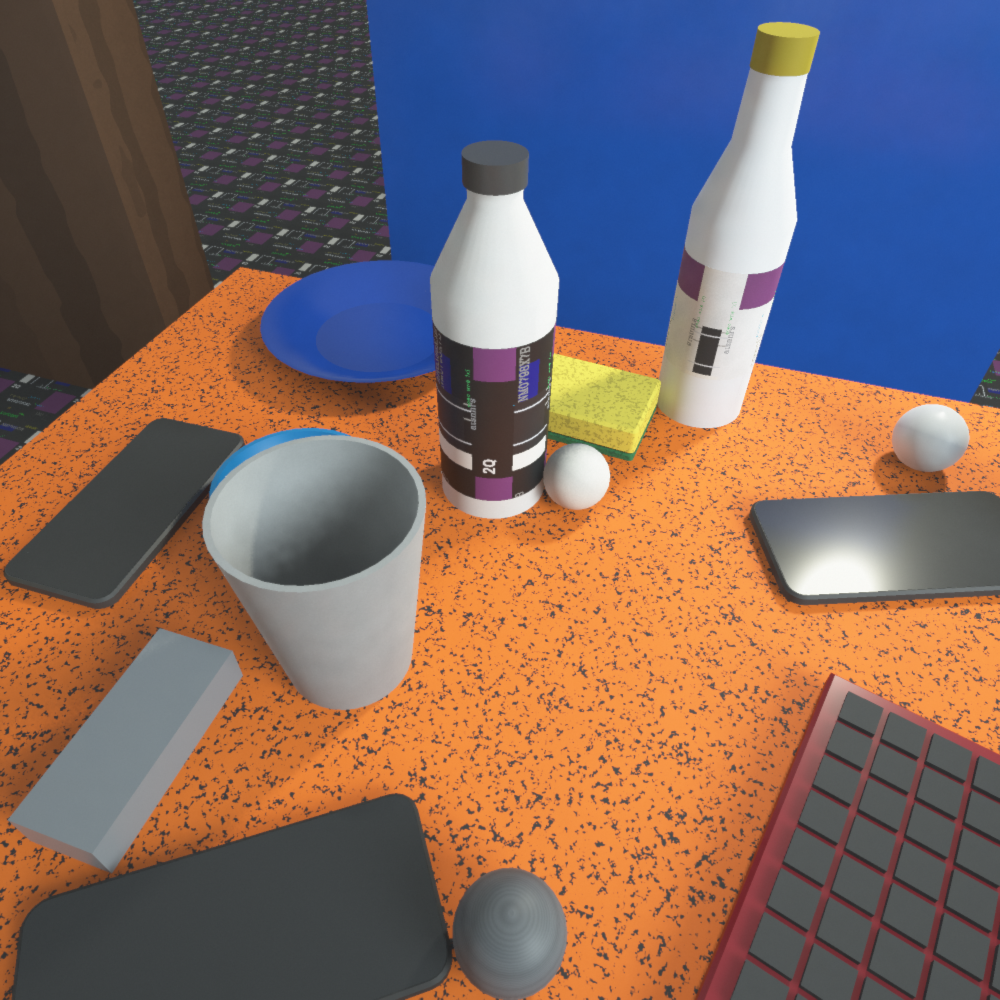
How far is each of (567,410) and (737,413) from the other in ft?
0.41

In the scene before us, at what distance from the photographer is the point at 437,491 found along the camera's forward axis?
468 millimetres

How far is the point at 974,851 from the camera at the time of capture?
300mm

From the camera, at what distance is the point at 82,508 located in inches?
17.43

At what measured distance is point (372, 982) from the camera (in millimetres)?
273

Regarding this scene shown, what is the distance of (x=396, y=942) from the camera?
0.28 m

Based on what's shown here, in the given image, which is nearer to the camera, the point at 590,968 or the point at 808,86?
the point at 590,968

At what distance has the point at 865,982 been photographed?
0.877 feet

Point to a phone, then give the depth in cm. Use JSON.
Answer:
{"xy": [882, 546], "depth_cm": 42.8}

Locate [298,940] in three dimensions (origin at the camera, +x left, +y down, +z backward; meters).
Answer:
(0.076, 0.166, -0.283)

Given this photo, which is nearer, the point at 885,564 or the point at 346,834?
the point at 346,834

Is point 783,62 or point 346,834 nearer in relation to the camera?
point 346,834

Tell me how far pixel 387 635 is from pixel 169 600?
15.4 centimetres

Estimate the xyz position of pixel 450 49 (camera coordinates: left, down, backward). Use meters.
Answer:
(0.052, -0.477, -0.792)

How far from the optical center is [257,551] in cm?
34.2

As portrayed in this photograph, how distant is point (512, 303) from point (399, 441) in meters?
0.17

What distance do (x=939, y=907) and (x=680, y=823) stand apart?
0.10m

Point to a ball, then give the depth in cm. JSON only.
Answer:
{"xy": [576, 476], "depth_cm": 43.0}

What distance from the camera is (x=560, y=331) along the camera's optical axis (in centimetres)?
60.0
